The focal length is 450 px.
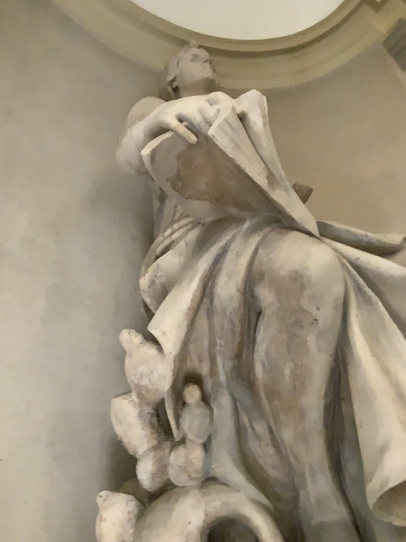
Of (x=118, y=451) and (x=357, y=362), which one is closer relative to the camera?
(x=357, y=362)

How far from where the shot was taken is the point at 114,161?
2.89 m

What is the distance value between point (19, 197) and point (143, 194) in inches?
36.6

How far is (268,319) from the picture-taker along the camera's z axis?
1313mm

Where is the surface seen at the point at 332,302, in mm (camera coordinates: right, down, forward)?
(364, 94, 1280)

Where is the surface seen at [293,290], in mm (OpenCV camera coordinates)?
(252, 57, 1262)

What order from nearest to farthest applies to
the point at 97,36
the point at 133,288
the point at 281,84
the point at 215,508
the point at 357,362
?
the point at 357,362 → the point at 215,508 → the point at 133,288 → the point at 97,36 → the point at 281,84

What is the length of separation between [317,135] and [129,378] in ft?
9.56

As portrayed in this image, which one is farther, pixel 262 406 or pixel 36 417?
pixel 36 417

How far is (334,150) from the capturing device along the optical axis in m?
3.61

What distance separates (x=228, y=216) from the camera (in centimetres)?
162

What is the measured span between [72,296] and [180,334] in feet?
3.11

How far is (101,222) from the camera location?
99.3 inches

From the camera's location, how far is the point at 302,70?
4.09m

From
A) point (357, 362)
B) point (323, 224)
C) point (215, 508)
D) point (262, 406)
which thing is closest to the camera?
point (357, 362)

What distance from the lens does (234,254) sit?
4.61 ft

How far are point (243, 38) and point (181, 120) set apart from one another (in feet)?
10.00

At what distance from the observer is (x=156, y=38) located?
3.79 meters

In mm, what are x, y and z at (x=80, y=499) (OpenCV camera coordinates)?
(-473, 881, 1730)

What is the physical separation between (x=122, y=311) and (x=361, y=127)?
249 centimetres

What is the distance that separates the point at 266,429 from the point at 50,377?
92 centimetres

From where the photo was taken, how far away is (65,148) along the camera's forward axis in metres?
2.56
